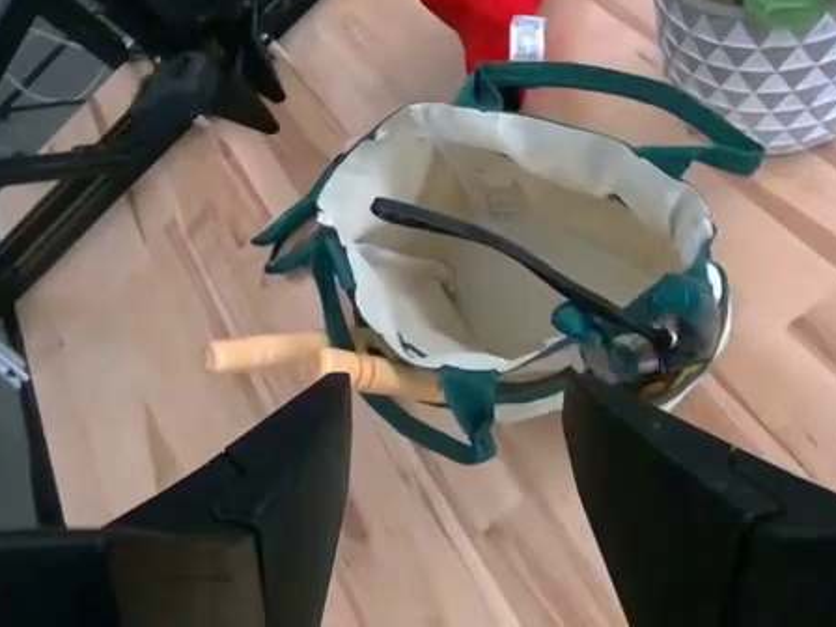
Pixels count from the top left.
Which direction should the wooden handle located at column 385, row 377 be pushed, toward the camera or away from the camera, so it ends up the same distance from the lens as the small white tag located at column 525, row 23? -> away from the camera
Someone meant to say 'the left one' of the small white tag located at column 525, row 23 and the wooden handle located at column 385, row 377, as the camera sees them, but said 'the right one' by mistake. Which did they intend, the wooden handle located at column 385, row 377 or the small white tag located at column 525, row 23? -> the wooden handle
If a second camera were placed far out along the first camera's view direction, facing back at it, which object would it see as more distant, the small white tag located at column 525, row 23 or the wooden handle located at column 385, row 377? -> the wooden handle
A horizontal line sweeps down the photo from the top edge. Which of the small white tag located at column 525, row 23 or the wooden handle located at column 385, row 377 does it touch first? -> the small white tag
When the wrist drifts left in the image from above the small white tag located at column 525, row 23, is it going toward or away from the wooden handle located at column 385, row 377? -> toward
